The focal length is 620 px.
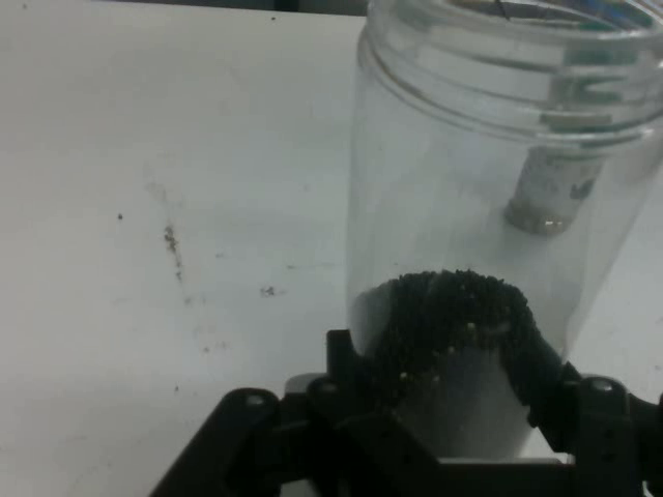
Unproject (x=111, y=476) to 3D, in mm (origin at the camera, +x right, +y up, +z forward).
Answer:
(-78, -81, 223)

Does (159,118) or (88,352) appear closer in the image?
(88,352)

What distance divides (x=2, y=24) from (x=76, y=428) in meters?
0.36

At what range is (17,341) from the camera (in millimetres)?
262

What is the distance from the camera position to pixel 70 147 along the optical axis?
361 mm

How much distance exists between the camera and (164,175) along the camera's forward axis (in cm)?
34.7

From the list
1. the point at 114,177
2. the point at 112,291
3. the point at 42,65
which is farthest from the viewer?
the point at 42,65

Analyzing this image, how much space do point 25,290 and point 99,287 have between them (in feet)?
0.10

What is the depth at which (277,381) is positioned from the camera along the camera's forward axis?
0.836 ft

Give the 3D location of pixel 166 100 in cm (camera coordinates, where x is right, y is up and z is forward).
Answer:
(-10.5, 9.5, 40.2)

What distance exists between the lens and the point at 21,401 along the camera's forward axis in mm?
243

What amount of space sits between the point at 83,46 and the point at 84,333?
26.4 cm

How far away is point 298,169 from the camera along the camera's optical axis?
0.36 metres

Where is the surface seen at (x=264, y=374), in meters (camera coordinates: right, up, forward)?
(-0.027, -0.051, 0.257)

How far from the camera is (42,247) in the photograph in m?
0.30

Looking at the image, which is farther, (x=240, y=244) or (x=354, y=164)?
(x=354, y=164)

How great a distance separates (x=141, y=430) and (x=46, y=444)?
3.3 centimetres

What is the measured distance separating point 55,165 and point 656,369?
1.039 ft

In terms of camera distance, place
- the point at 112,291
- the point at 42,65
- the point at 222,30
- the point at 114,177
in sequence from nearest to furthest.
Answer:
the point at 112,291 → the point at 114,177 → the point at 42,65 → the point at 222,30

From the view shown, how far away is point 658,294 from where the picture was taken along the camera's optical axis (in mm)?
303

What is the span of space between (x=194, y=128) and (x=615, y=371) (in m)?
0.27

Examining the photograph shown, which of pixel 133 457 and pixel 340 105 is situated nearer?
pixel 133 457

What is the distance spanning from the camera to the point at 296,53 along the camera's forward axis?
45.9cm
